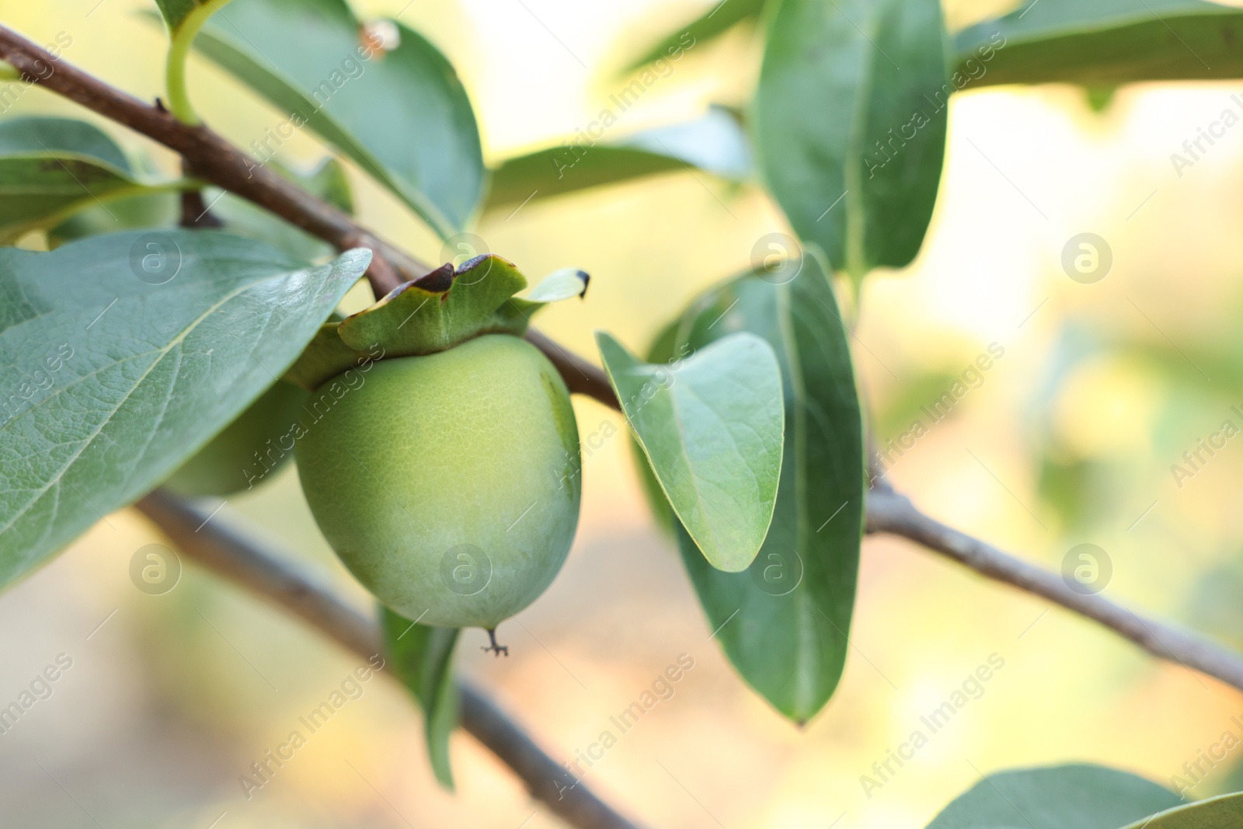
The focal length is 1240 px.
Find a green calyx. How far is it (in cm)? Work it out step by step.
Pixel: (433, 316)
Endpoints: (286, 373), (582, 271)
Apparent span = √((582 − 286)² + (373 − 271)²) = 313 px
Actual span ≈ 4.9 cm
Distance = focal length × actual span / apparent span = 1240 × 4.9 / 313 = 19.4 cm
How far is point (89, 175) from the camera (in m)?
0.228
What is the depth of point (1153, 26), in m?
0.237
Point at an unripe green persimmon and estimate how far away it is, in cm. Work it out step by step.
Pixel: (450, 481)
Endpoints: (403, 613), (503, 335)
Apparent span = √((503 − 403)² + (613 − 335)²) = 295 px
Actual span ≈ 4.6 cm
Distance = focal length × actual span / apparent span = 1240 × 4.6 / 295 = 19.3 cm
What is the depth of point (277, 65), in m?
0.257
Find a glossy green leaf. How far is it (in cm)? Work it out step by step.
Pixel: (809, 493)
Endpoints: (795, 266), (799, 721)
Apparent span = √((799 − 795)² + (721 − 266)²) = 455 px
Actual span ≈ 8.6 cm
Distance = focal length × actual span / apparent span = 1240 × 8.6 / 455 = 23.4 cm
